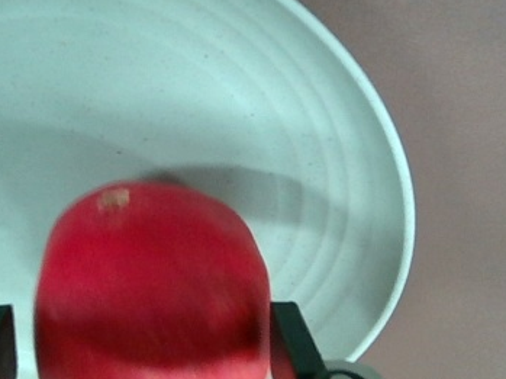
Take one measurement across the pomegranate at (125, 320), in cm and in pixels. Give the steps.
True size ≈ 6.1 cm
Edge pixels: (35, 320), (270, 320)
Size in the image = 270 - 35 = 235 px
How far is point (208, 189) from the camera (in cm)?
18.6
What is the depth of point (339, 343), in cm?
19.5
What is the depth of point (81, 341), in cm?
13.4
